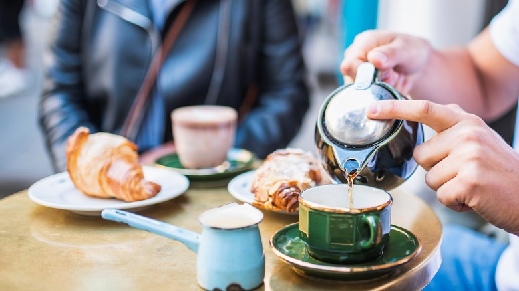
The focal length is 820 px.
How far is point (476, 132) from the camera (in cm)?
83.9
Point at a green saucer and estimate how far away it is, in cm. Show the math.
Position in the image: (345, 272)
Opposite edges: (274, 253), (415, 256)
Size in pixels = √((415 − 274)² + (256 − 253)²) = 141 px
Real size ≈ 13.9 cm
Depth = focal length × real size ÷ size in pixels = 820 × 13.9 ÷ 141 = 80.8 cm
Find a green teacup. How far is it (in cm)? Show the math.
Position in the image: (345, 222)
Opposite edges: (299, 221), (390, 224)
Size in pixels = √((390 − 299)² + (224 − 221)²) = 91 px
Real size ≈ 8.7 cm
Depth = focal length × real size ÷ size in pixels = 820 × 8.7 ÷ 91 = 78.4 cm
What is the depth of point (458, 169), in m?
0.837
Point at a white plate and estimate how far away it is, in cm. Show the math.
Position in the image: (94, 206)
Opposite edges: (30, 198), (187, 186)
Size in pixels = √((187 − 30)² + (198 − 186)²) = 157 px
Real size ≈ 19.6 cm
Depth = focal length × real size ÷ size in pixels = 820 × 19.6 ÷ 157 = 102.4 cm
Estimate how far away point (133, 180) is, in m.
0.998
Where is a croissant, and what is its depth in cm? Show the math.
Position in the image: (106, 167)
Opposite edges: (66, 141), (154, 195)
Size in pixels = √((154 − 66)² + (195 − 141)²) = 103 px
Real size ≈ 12.6 cm
Depth = focal length × real size ÷ size in pixels = 820 × 12.6 ÷ 103 = 100.3 cm
